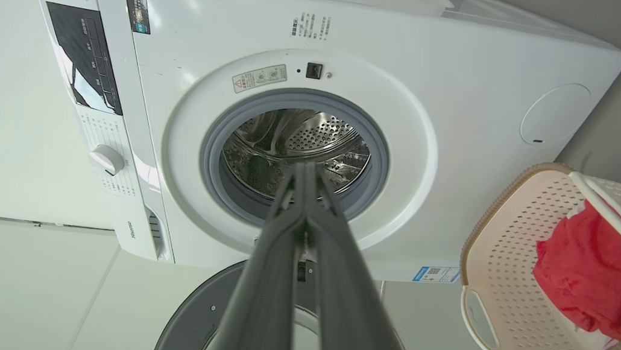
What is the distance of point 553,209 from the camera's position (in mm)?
511

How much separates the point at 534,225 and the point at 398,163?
0.866 feet

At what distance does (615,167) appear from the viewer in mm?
470

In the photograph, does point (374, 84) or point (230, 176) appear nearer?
point (374, 84)

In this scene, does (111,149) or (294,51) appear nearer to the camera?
(294,51)

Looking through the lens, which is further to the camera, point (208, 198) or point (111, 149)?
point (208, 198)

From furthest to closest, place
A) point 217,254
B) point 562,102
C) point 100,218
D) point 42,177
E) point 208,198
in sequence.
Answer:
1. point 100,218
2. point 42,177
3. point 217,254
4. point 208,198
5. point 562,102

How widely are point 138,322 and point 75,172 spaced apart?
2.226ft

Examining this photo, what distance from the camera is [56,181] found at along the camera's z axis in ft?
4.150

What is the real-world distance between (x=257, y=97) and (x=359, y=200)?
0.295m

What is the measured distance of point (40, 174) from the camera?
48.64 inches

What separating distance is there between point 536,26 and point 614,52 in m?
0.121

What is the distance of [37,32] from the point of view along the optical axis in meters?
0.862

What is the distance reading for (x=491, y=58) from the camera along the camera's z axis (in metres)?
0.413

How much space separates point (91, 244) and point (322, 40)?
59.63 inches

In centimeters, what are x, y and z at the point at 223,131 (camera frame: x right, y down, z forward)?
(-14.4, -7.2, 48.5)

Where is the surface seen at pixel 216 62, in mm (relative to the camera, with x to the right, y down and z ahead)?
(-129, -154, 396)

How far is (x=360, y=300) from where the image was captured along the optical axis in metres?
0.064

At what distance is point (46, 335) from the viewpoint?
104.6 centimetres

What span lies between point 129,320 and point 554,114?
1.426 meters

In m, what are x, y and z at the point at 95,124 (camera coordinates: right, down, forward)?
(-0.352, -0.083, 0.467)

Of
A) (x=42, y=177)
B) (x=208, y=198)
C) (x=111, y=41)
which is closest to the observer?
(x=111, y=41)

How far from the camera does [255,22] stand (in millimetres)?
364
